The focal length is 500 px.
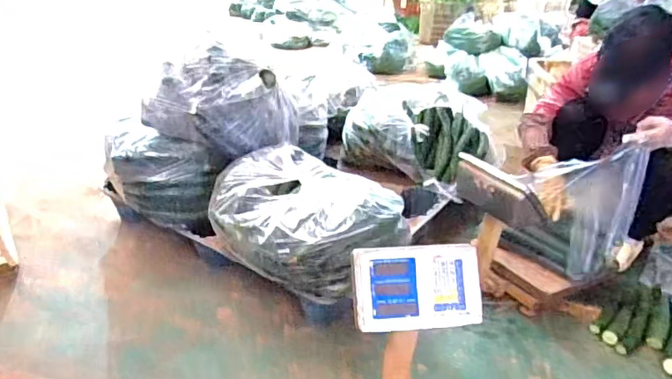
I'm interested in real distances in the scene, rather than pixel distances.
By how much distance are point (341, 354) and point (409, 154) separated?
790 mm

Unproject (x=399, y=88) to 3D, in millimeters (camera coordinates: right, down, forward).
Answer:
(252, -403, 2065)

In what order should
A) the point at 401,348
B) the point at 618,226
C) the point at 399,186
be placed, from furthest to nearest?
the point at 399,186, the point at 618,226, the point at 401,348

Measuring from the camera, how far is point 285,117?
1.500 meters

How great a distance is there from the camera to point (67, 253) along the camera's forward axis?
4.948ft

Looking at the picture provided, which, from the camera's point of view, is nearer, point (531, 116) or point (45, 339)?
point (45, 339)

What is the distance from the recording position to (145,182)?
55.23 inches

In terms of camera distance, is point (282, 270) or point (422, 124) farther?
point (422, 124)

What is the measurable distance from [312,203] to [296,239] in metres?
0.123

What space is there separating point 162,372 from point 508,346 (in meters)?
0.881

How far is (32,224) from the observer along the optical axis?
5.526 feet

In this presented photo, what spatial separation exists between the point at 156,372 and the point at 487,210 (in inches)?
36.07

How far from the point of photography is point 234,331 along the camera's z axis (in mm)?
1266

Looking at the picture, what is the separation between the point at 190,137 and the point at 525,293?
103.9 cm

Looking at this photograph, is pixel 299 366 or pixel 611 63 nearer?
pixel 299 366

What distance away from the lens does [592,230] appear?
54.97 inches

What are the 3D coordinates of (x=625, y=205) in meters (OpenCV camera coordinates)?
(0.773, 0.047, 1.383)

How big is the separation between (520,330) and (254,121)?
93.4 centimetres

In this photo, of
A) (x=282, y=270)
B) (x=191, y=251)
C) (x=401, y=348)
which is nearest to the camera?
(x=401, y=348)

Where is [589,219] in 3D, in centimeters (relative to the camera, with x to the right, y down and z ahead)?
(68.4, 8.3, 139.1)

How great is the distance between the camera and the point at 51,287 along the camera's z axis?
136.3 centimetres

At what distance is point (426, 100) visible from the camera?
6.462 feet

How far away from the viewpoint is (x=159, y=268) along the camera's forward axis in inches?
58.59
